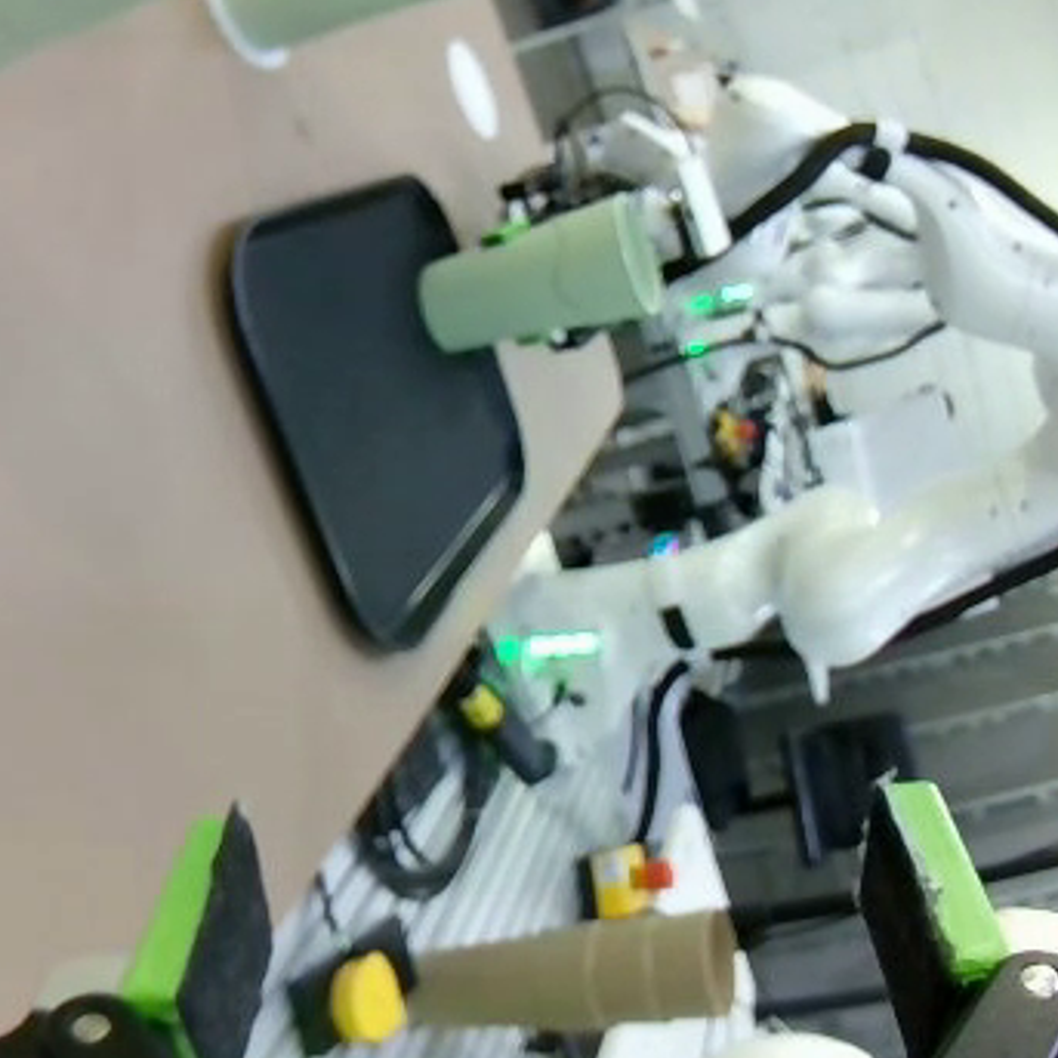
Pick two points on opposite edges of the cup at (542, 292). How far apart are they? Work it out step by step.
True size ≈ 6.9 cm
Endpoints: (523, 234), (554, 327)
Size in the image = √((554 − 523)² + (327 − 234)²) = 98 px
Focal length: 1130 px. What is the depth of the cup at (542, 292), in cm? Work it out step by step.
Depth = focal length × true size / size in the image = 1130 × 6.9 / 98 = 79.6 cm
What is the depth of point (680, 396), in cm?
253.5
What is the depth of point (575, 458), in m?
1.067
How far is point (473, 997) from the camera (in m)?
0.806
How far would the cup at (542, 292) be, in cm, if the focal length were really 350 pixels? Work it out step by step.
Depth = focal length × true size / size in the image = 350 × 6.9 / 98 = 24.6 cm
